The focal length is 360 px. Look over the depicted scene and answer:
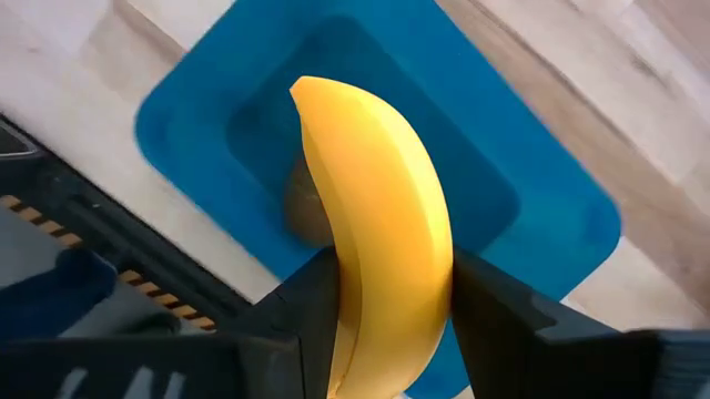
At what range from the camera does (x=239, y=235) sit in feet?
0.701

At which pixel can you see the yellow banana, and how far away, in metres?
(377,222), 0.085 metres

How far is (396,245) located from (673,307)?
0.854ft

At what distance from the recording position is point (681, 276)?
0.772 feet

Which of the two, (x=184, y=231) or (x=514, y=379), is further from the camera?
(x=184, y=231)

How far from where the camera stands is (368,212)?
0.085m

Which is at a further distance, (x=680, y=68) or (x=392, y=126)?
(x=680, y=68)

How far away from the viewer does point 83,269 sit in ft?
0.722

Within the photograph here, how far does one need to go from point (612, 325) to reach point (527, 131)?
14.5 centimetres

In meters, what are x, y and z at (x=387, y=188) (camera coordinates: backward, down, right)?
(-0.084, -0.003, 0.006)

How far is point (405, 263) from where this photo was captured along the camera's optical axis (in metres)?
0.085

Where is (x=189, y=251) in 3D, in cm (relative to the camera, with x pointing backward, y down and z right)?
(-21.8, 3.1, -10.5)

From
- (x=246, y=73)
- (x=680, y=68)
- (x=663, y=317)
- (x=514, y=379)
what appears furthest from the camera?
(x=663, y=317)

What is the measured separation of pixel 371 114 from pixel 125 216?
0.194 metres

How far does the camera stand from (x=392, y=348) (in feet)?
0.297

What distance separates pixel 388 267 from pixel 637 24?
23.2 cm

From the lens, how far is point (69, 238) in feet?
0.704

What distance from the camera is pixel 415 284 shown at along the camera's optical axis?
86 millimetres

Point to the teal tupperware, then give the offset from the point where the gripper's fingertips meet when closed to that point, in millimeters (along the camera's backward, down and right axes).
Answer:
(533, 211), offset (-112, -12, 95)
